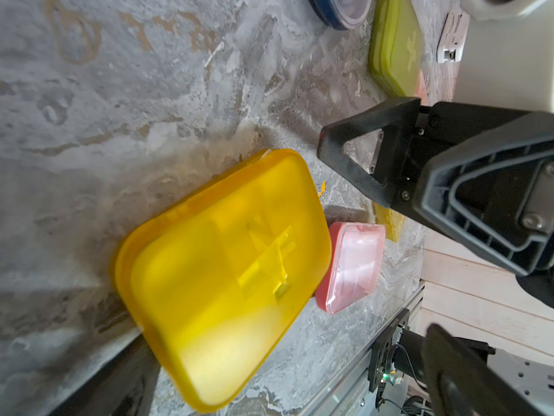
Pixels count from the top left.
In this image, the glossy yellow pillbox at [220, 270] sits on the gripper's left.
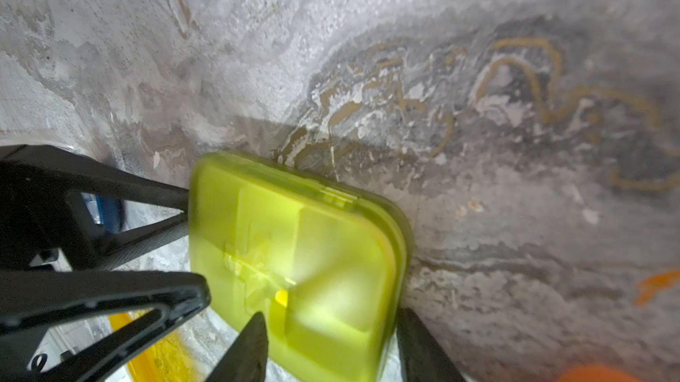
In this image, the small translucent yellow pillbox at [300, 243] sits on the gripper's left.
